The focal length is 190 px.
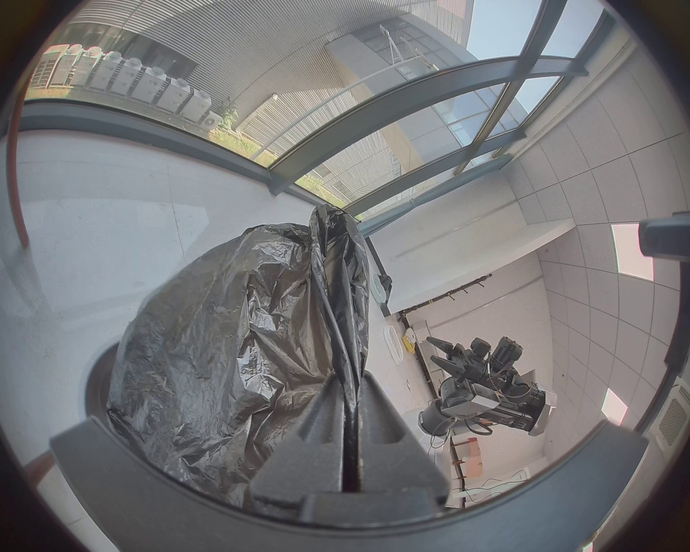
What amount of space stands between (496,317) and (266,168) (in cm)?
389.7

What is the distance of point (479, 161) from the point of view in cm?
228.1

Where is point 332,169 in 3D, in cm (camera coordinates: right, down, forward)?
(-10.2, -90.3, 145.4)

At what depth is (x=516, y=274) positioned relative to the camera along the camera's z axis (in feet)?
8.443

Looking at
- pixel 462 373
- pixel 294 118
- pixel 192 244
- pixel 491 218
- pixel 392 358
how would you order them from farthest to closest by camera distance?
pixel 491 218
pixel 392 358
pixel 294 118
pixel 192 244
pixel 462 373

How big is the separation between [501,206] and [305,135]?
319.6cm

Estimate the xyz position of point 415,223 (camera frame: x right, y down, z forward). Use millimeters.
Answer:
(1168, -867, 2933)

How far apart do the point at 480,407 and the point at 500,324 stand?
11.470ft

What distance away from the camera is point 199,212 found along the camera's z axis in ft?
1.839

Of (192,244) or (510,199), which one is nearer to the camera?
(192,244)

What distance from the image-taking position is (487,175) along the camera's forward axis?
7.996 feet

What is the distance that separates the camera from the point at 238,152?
787mm

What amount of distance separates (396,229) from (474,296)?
5.993 ft

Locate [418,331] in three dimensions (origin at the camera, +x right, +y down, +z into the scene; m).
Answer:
(1.376, 1.030, 3.266)

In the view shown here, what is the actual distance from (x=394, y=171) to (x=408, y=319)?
251.7 cm

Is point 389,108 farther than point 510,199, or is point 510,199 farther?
point 510,199

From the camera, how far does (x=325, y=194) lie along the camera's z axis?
5.845 ft

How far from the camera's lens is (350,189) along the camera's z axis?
1.961 m

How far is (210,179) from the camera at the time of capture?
0.650 metres

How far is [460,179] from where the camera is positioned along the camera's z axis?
94.56 inches

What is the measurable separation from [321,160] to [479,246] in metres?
2.815

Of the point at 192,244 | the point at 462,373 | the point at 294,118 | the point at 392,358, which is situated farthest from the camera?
the point at 392,358

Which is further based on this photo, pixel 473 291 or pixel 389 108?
pixel 473 291
